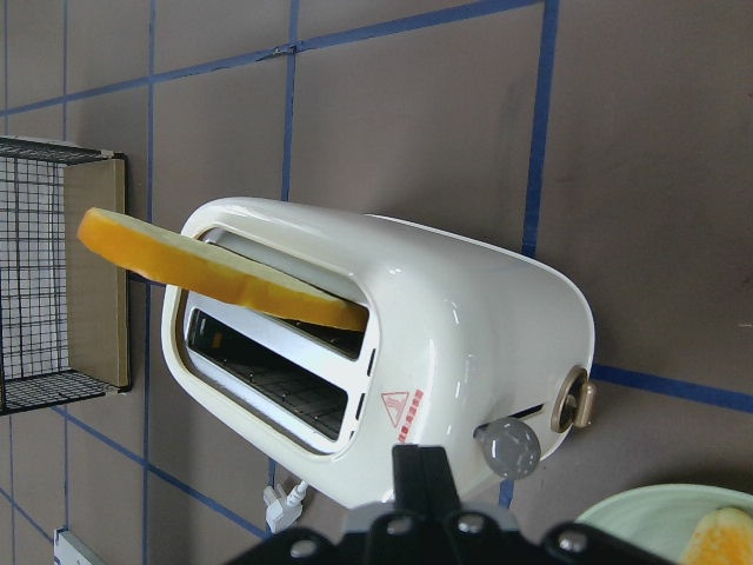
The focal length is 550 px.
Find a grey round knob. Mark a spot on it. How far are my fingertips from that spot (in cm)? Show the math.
Where the fingertips would meet: at (419, 479), depth ≈ 16.0 cm
Grey round knob: at (511, 447), depth ≈ 21.8 cm
Forward = object depth - fingertip depth = 21.8 - 16.0 = 5.8 cm
Right of the fingertips ≈ 4.1 cm
Down from the fingertips ≈ 0.8 cm
Straight-line distance = √(forward² + right² + down²) = √(5.8² + 4.1² + 0.8²) = 7.1 cm
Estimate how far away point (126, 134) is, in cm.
69.7
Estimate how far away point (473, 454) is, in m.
0.23
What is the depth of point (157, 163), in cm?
65.5
